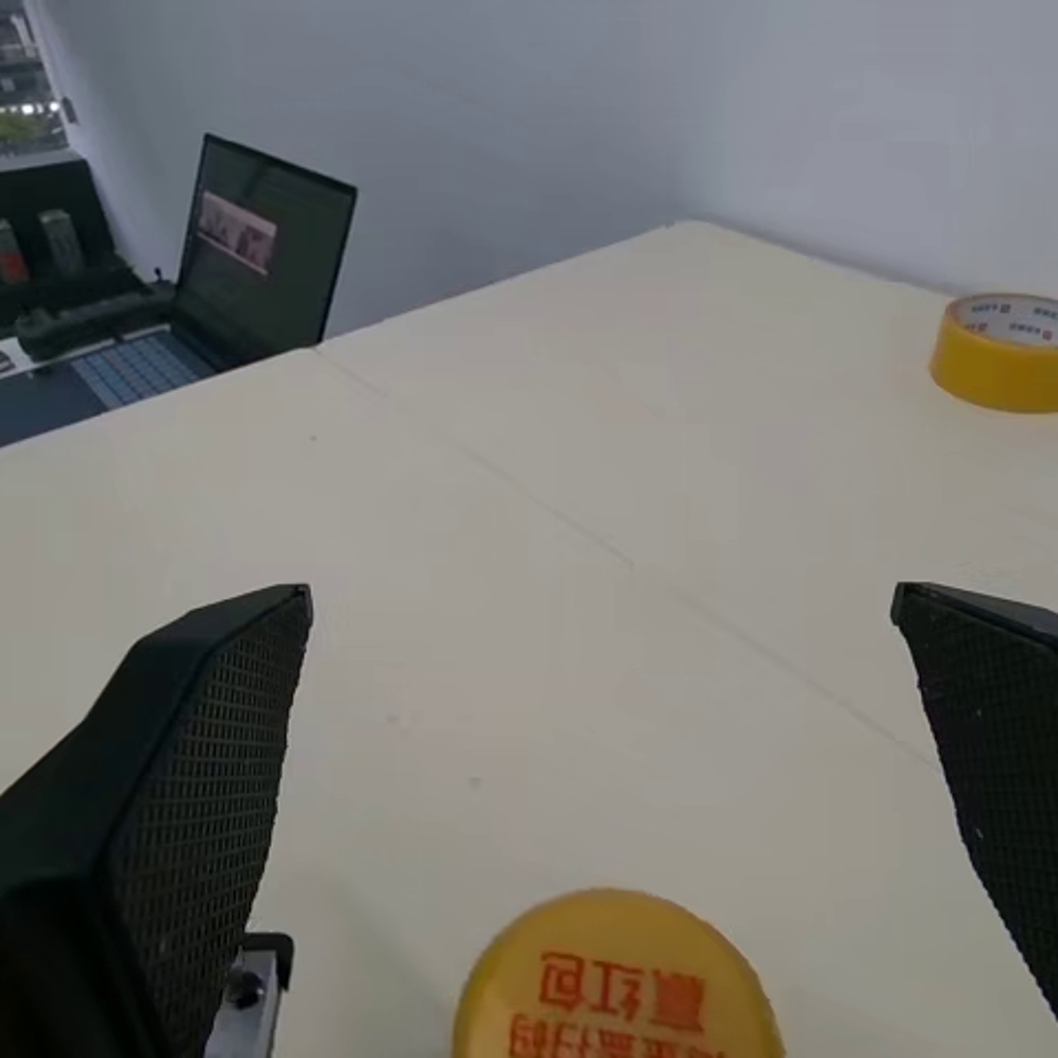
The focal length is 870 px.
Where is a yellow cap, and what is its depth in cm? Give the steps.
Position in the image: (605, 970)
Edge pixels: (472, 974), (754, 974)
Size in the image = 754 - 472 = 282 px
Actual size ≈ 3.5 cm
Distance = focal length · actual size / size in the image = 870 · 3.5 / 282 = 10.8 cm
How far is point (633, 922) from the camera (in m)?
0.112
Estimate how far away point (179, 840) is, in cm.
6.6
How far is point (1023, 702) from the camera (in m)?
0.079
